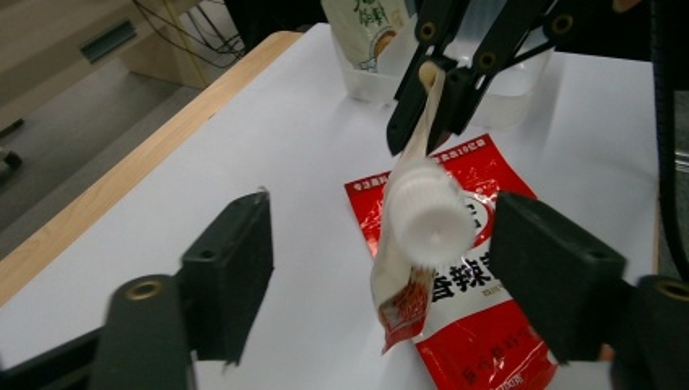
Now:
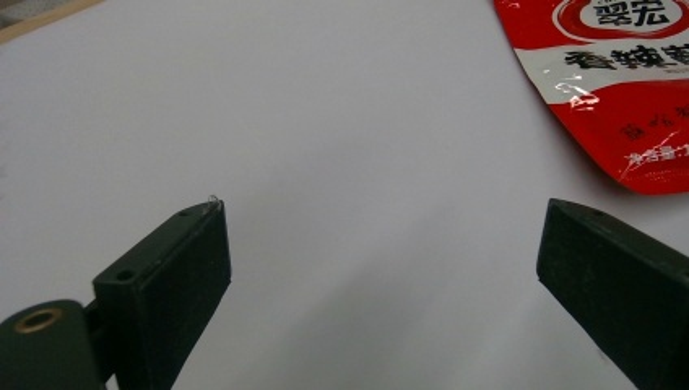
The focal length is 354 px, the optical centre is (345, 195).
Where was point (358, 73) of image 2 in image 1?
[270, 336]
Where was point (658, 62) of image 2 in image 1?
[479, 276]
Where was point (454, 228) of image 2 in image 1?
out of view
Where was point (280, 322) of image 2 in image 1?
out of view
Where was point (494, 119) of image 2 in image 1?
[381, 363]
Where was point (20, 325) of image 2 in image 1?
on the gripper
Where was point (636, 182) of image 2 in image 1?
out of view
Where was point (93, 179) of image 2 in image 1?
out of view
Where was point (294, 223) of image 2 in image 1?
out of view
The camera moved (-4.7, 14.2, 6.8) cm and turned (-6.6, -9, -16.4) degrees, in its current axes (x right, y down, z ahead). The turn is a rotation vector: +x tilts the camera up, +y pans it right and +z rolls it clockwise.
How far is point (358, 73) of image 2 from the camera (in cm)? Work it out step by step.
In image 1: (270, 336)
Lens distortion: small
Corrected for the turn = (270, 336) rotated by (6.6, 9, 16.4) degrees = (299, 271)
Shift in y = 271 - 73 = 198 px
Pixels from centre = 271 - 195 = 76 px
Depth = (focal length * move down - pixels from centre * move ahead) / shift = (354 * 14.2 - 76 * 6.8) / 198 = (5026.8 - 516.8) / 198 = 4510 / 198 = 22.8 cm
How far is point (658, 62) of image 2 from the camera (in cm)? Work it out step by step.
In image 1: (479, 276)
Lens distortion: small
Corrected for the turn = (479, 276) rotated by (6.6, 9, 16.4) degrees = (517, 282)
Shift in y = 282 - 62 = 220 px
Pixels from centre = 282 - 195 = 87 px
Depth = (focal length * move down - pixels from centre * move ahead) / shift = (354 * 14.2 - 87 * 6.8) / 220 = (5026.8 - 591.6) / 220 = 4435.2 / 220 = 20.2 cm
